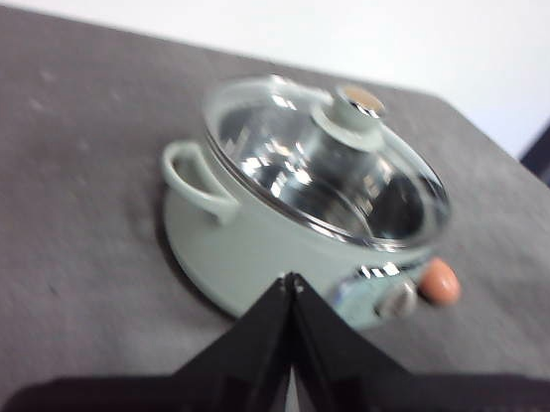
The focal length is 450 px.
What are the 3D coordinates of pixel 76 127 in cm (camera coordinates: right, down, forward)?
(-21.7, -8.6, 50.3)

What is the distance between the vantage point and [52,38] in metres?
0.62

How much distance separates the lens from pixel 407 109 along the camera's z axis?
99.2 centimetres

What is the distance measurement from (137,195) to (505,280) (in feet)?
1.64

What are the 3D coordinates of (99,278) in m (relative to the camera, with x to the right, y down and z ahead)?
(-0.142, 0.059, 0.373)

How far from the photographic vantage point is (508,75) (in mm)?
1187

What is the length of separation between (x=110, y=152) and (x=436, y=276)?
38.7 cm

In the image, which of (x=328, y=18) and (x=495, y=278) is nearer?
(x=495, y=278)

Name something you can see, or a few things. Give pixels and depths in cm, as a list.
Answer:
- pot (264,242): 31.9 cm

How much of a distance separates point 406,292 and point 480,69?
974mm

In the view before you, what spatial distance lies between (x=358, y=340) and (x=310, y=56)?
0.88 metres

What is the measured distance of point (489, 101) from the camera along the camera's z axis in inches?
48.47

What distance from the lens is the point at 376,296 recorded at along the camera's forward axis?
13.59 inches

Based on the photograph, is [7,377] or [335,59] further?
[335,59]

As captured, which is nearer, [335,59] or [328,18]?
[328,18]

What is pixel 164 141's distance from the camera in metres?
0.55

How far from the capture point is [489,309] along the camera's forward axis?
555 mm

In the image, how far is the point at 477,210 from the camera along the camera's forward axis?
743 mm
